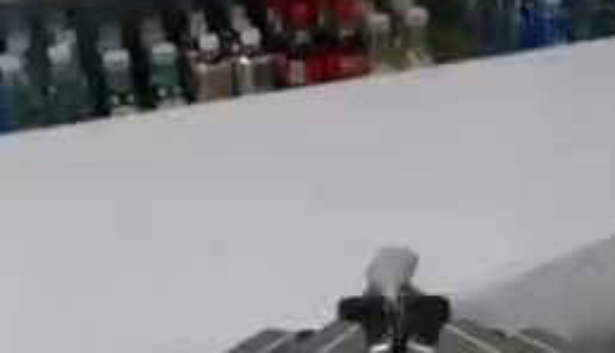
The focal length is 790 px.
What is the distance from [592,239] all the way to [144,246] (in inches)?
7.80

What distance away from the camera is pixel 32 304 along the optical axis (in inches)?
12.90

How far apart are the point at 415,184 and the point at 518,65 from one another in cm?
17.2

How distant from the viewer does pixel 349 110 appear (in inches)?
18.64

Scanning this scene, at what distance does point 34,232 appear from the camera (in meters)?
0.38

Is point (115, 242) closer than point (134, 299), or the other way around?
point (134, 299)

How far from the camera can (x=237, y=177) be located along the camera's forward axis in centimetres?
41.1

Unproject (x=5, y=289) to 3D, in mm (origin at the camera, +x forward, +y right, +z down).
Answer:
(337, -125, 46)

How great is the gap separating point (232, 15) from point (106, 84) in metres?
0.26

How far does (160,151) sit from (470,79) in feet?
0.67

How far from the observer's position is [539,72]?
50.8 cm

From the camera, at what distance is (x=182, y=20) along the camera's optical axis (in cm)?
136.7

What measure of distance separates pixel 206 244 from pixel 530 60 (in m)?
0.28

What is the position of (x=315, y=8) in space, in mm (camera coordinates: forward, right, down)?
(1319, 15, -286)

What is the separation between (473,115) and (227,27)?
0.92 meters

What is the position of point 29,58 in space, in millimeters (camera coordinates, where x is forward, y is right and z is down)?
(1201, -419, -180)

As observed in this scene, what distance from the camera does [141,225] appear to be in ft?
1.23

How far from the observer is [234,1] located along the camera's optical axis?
140.0 cm

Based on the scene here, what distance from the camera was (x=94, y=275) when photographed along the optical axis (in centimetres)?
34.3
